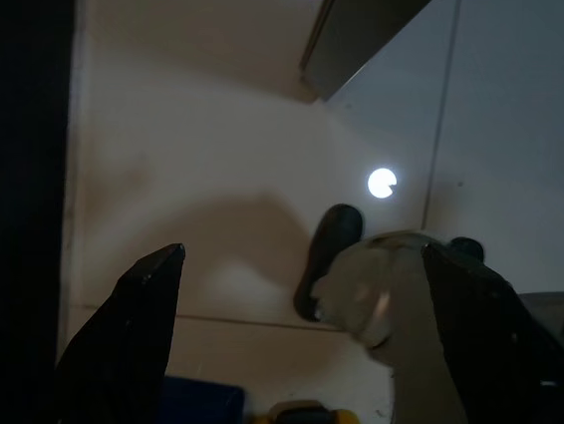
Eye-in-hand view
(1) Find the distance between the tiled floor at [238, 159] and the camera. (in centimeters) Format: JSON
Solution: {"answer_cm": 65.2}
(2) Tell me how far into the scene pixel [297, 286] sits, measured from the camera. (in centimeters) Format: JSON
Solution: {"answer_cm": 67.7}
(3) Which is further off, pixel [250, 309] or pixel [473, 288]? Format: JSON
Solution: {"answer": "pixel [250, 309]"}
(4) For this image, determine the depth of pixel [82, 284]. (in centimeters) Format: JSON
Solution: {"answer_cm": 65.4}
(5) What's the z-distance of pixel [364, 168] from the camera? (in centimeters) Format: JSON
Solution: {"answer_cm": 66.5}
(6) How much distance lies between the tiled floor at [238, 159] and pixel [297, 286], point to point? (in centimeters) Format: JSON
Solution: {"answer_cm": 23.1}
